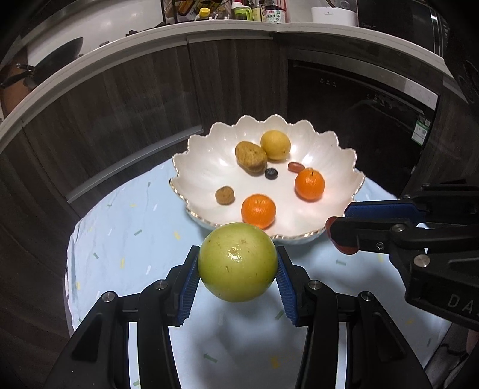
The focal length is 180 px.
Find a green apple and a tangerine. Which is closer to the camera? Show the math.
Green apple: at (236, 257), depth ≈ 8.5 cm
Tangerine: at (258, 208), depth ≈ 22.2 cm
Compare the depths: 8.5 < 22.2
Closer to the camera: green apple
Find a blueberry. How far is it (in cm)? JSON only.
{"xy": [270, 173], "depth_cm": 29.7}
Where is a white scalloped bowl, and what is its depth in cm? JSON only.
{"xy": [208, 166], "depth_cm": 31.6}
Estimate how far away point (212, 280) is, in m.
0.087
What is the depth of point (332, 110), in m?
0.549
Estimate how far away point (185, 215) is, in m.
0.275
